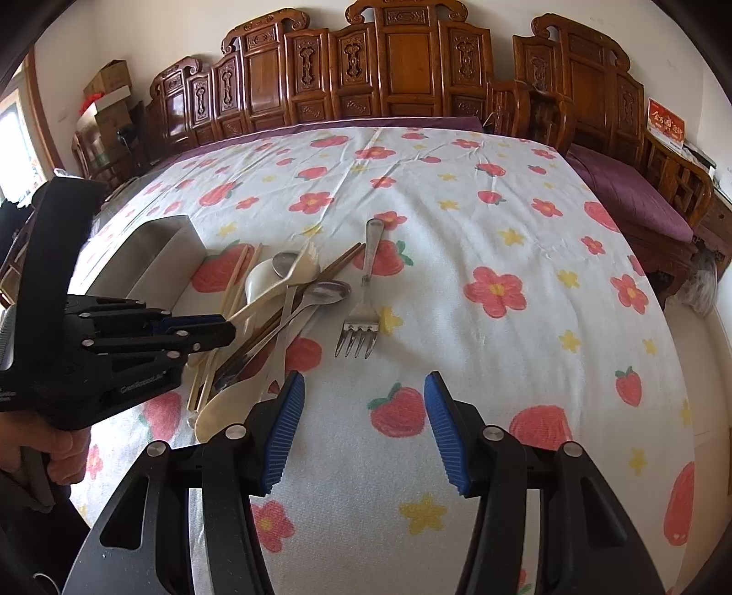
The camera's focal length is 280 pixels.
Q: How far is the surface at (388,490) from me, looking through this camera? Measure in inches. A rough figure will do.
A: 5 inches, roughly.
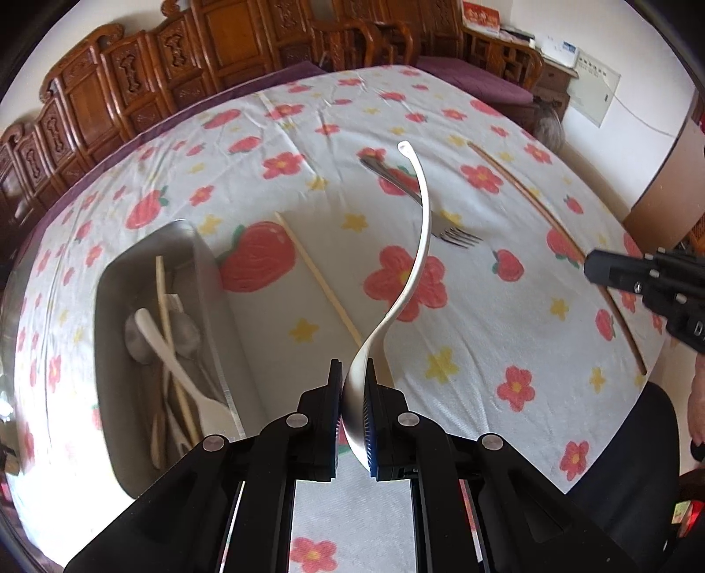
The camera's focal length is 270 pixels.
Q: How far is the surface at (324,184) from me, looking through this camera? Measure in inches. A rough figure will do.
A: 11 inches, roughly.
